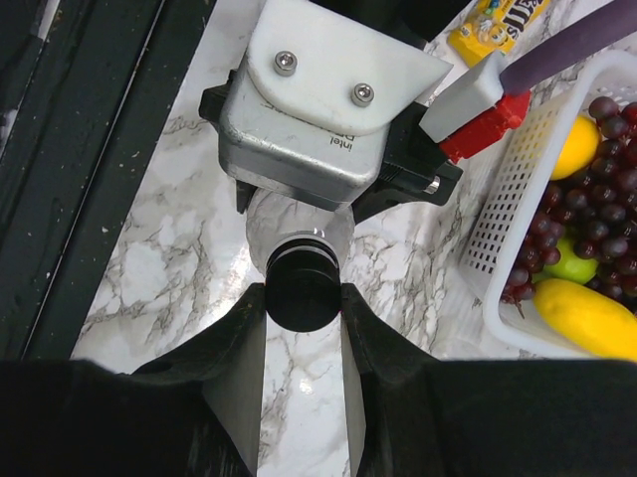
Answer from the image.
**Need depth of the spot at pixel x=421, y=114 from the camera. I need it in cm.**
10.3

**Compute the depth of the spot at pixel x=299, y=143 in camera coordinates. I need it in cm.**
9.3

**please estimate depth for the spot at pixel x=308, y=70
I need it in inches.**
3.7

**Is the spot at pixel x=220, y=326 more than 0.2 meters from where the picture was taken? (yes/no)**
no

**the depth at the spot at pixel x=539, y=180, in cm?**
32.1

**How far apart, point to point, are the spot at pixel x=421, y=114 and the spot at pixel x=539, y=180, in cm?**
26.7

